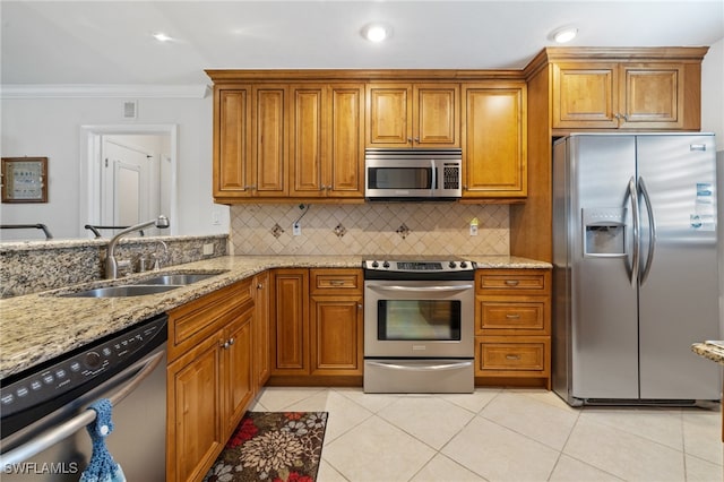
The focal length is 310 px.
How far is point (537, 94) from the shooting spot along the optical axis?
2363 mm

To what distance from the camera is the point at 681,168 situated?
1.95 meters

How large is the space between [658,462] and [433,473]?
114 cm

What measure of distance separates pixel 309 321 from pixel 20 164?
335cm

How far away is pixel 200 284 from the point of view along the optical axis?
4.44 feet

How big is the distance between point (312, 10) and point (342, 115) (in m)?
0.79

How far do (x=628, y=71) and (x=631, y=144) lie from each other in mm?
692

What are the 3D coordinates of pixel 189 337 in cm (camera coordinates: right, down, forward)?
(-68, 38, 121)

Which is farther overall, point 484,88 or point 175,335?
point 484,88

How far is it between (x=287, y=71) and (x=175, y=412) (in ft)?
7.92

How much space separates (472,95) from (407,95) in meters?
0.53

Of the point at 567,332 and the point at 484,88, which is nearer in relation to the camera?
the point at 567,332

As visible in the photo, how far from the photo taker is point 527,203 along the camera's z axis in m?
2.55

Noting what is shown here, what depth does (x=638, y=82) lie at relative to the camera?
2232 mm

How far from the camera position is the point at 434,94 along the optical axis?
8.27 feet

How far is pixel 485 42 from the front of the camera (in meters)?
2.13

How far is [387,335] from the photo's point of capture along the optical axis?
7.26 feet

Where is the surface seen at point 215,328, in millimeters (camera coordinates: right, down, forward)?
(-680, 407, 1428)

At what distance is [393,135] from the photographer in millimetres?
2527

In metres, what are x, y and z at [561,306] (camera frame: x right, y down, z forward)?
(1.37, 0.44, 2.11)
